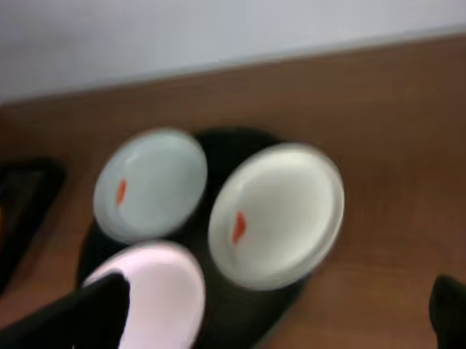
How far in front of the tool tip does the tray at (245, 311) sit along the tool axis, ignoring sideways offset (centimetres)? Tell me briefly.
Something like 19.7 cm.
How far away along the pointing direction is the round white shallow plate at (277, 212) from the gripper fingertips (centimetres)? Answer in a sentence.
I'd say 29.1 cm.
Is the tray at (245, 311) left or right of the robot hand? Tell me briefly.
Should be left.
Determine, in the wrist camera frame, whether the TCP must shift up or down to point straight at the tray at (245, 311). Answer in a sentence.
Go down to aim at the tray at (245, 311).
